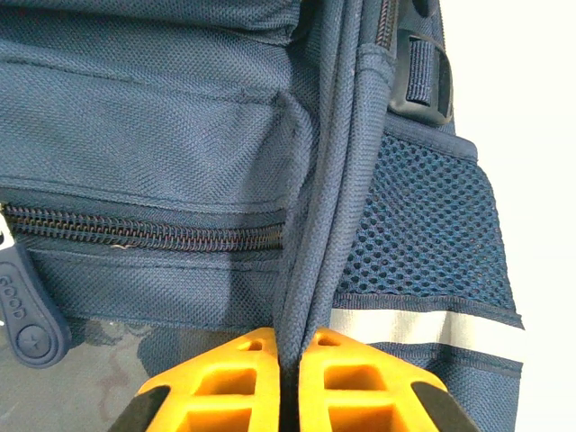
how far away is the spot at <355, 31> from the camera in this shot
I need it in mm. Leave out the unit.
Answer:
87
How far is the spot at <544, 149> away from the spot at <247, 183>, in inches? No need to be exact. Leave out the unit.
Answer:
7
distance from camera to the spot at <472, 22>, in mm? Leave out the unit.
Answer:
223
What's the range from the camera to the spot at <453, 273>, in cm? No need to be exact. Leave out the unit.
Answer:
11
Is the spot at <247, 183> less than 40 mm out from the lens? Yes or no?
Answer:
no
